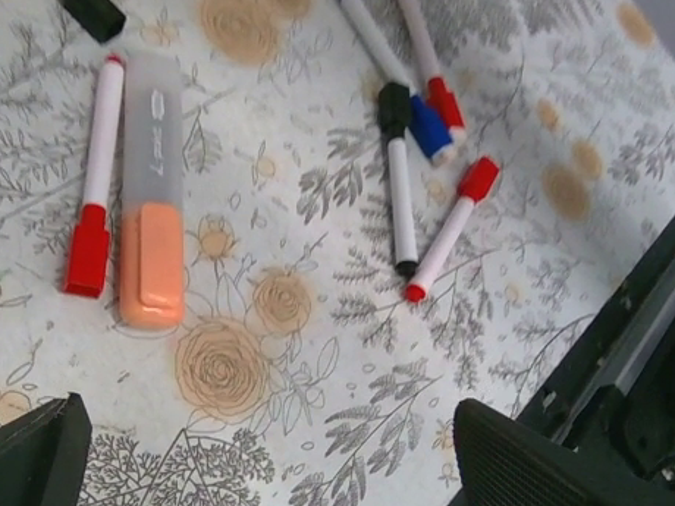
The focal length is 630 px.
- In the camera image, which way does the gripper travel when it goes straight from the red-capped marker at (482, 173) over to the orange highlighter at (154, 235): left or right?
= left
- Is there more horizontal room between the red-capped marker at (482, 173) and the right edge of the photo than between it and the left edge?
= no
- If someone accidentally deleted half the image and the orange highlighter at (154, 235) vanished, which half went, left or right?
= left
